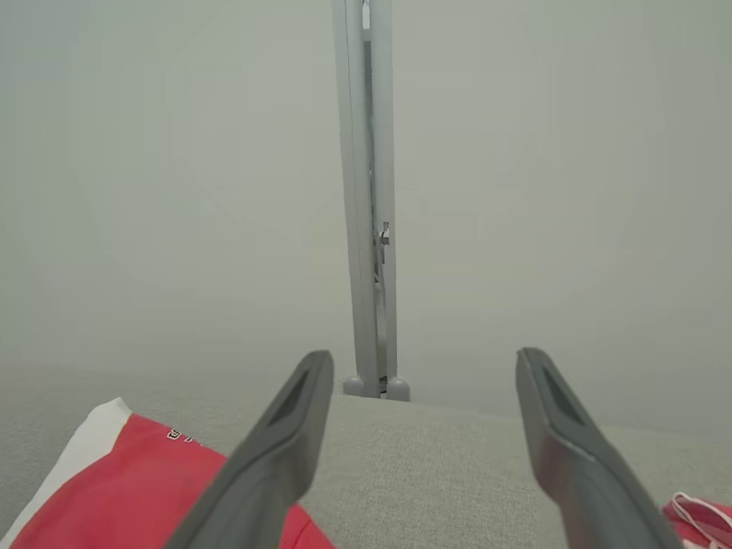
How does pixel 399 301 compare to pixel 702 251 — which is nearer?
pixel 702 251

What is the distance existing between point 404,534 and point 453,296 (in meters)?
0.430

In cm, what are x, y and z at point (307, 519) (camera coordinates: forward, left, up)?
(26.0, 3.5, -14.4)

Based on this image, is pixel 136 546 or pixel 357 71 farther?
pixel 357 71

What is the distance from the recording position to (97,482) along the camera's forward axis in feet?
0.927

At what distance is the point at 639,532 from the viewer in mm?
56

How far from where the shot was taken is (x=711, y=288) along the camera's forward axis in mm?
525

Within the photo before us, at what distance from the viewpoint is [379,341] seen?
0.725 m

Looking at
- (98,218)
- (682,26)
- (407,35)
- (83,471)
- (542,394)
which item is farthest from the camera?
(98,218)

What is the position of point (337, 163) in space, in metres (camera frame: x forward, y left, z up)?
(0.675, 0.039, 0.156)

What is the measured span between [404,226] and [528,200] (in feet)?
0.580

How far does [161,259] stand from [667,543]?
0.854 meters

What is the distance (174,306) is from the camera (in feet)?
2.725

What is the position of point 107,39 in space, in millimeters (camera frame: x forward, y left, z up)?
(751, 382, 348)

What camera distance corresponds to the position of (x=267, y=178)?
0.715 meters

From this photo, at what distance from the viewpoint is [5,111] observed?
84.8 cm

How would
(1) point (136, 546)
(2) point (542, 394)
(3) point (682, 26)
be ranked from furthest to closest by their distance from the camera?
1. (3) point (682, 26)
2. (1) point (136, 546)
3. (2) point (542, 394)

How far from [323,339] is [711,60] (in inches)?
24.68

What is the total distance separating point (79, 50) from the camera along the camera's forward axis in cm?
77.1

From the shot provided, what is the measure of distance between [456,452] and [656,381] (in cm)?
40.1

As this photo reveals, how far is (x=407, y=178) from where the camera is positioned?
65.0 centimetres

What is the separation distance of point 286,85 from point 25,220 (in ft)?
1.892

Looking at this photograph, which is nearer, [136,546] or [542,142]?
[136,546]
